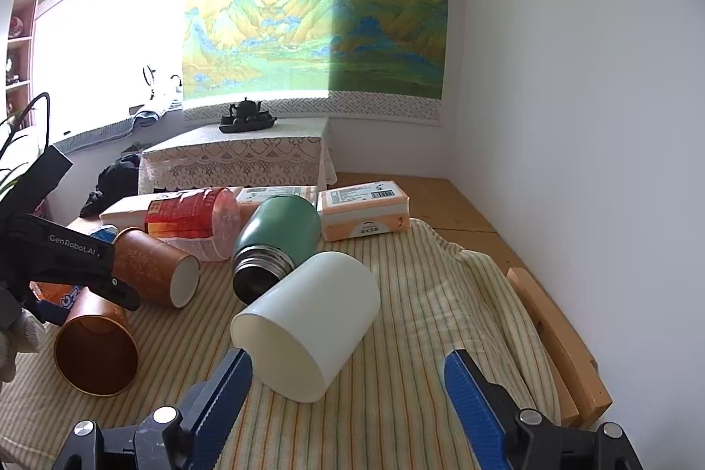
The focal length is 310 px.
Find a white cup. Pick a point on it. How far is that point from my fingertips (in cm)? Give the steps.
Where the fingertips would meet: at (349, 355), depth ≈ 12.9 cm
White cup: at (299, 333), depth ≈ 16.8 cm
Forward = object depth − fingertip depth = 16.8 − 12.9 = 3.9 cm
Right of the fingertips ≈ -2.7 cm
Down from the fingertips ≈ -0.1 cm
Total distance = √(forward² + right² + down²) = √(3.9² + (-2.7)² + (-0.1)²) = 4.7 cm
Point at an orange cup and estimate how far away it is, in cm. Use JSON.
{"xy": [95, 347], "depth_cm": 21.5}
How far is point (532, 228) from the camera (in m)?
0.929
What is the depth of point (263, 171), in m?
1.020
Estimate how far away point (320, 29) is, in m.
1.263
